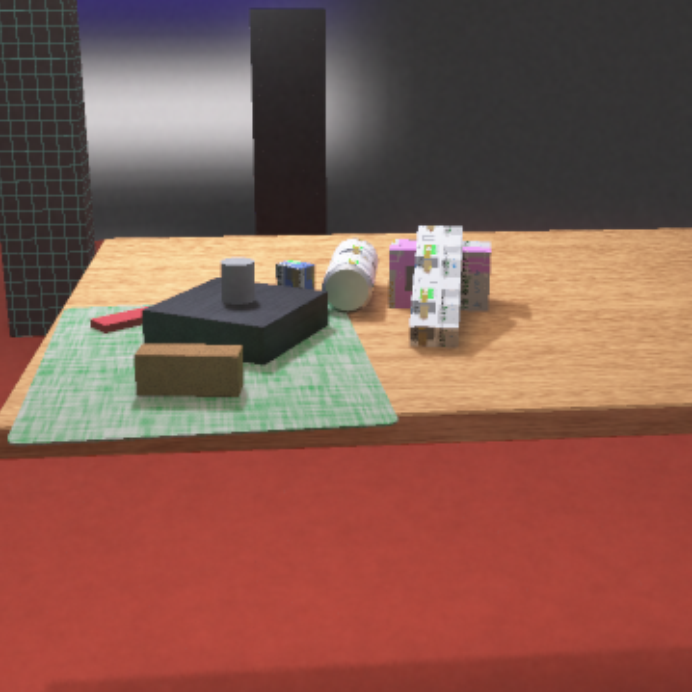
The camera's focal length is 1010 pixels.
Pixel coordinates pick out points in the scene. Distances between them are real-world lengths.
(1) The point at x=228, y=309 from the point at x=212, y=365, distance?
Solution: About 13.4 cm
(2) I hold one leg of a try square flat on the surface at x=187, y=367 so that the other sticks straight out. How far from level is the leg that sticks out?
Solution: About 1°
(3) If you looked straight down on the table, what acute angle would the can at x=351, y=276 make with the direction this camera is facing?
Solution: About 5°
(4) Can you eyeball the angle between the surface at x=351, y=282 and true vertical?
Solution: About 1°
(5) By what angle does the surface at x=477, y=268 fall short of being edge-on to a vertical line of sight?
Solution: About 0°
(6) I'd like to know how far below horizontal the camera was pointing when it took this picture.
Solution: About 18°
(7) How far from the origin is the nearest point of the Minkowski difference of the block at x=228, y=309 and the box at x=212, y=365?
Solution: About 5.2 cm
